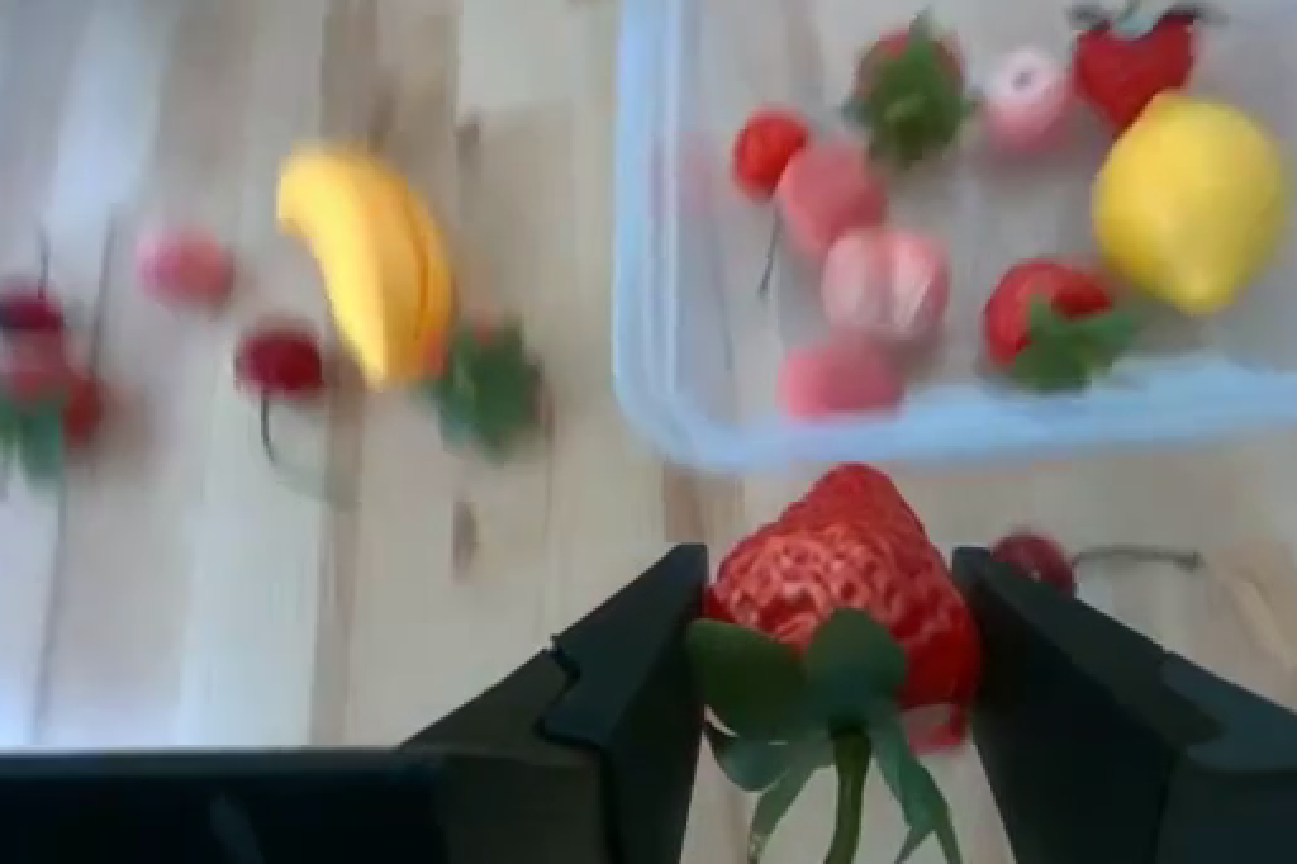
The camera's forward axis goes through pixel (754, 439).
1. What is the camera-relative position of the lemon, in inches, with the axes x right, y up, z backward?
(4.0, 2.2, -7.4)
